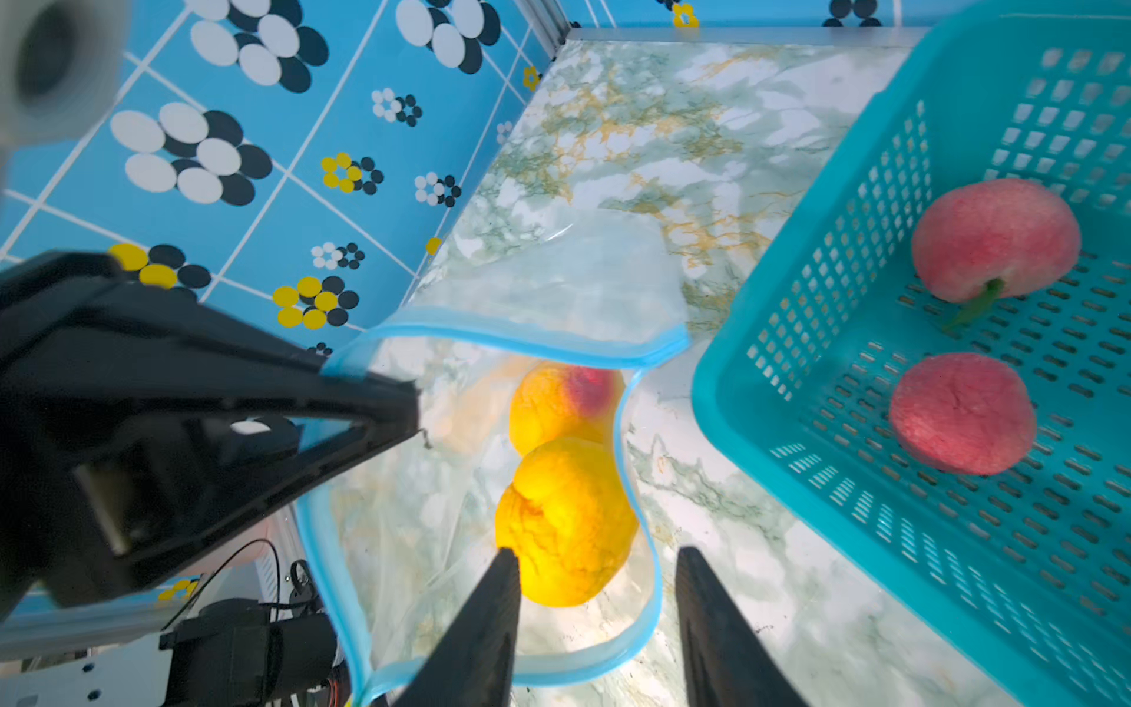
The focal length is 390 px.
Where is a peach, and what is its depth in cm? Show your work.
Pixel: (964, 420)
Edges: (958, 473), (967, 353)
Span in pixels = √((967 - 958)² + (473 - 353)²) = 120 px
Physical span ≈ 6.0 cm
Distance from the camera = focal length × physical span / span in pixels = 390 × 6.0 / 120 = 19.5 cm
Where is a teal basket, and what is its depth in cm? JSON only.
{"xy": [1003, 555], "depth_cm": 21.4}
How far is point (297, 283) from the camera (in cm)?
52.8
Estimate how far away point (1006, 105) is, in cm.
22.1
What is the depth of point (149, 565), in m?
0.106
